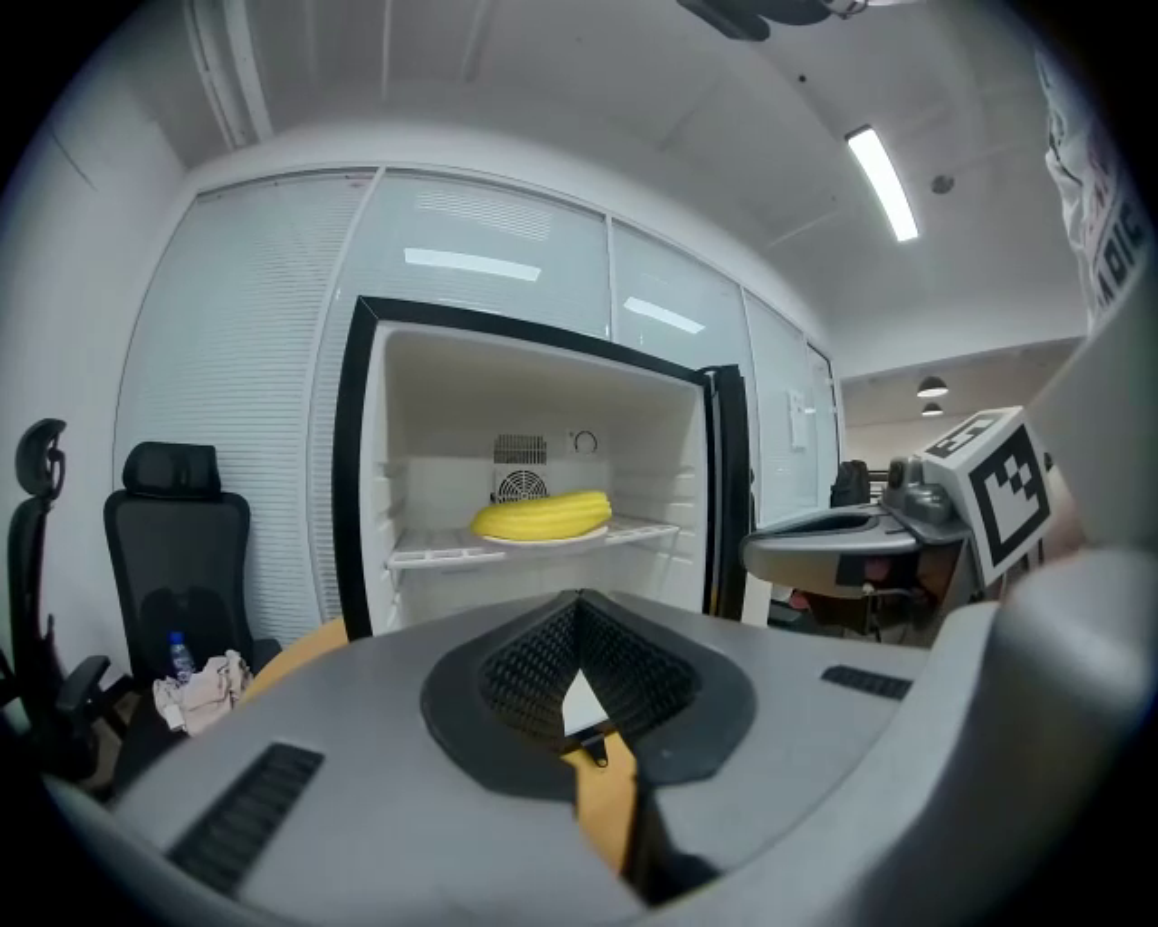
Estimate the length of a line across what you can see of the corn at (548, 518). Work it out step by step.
True size ≈ 15.0 cm
Edge pixels: (473, 530), (611, 509)
Apparent size = √((611 − 473)² + (530 − 509)²) = 140 px
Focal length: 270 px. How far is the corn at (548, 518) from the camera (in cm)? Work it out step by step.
Distance = focal length × true size / apparent size = 270 × 15.0 / 140 = 28.9 cm
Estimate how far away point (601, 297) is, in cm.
106.3
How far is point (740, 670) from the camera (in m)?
0.050
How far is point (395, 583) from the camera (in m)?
0.218
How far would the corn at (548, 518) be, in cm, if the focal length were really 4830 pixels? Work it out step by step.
Distance = focal length × true size / apparent size = 4830 × 15.0 / 140 = 517.5 cm
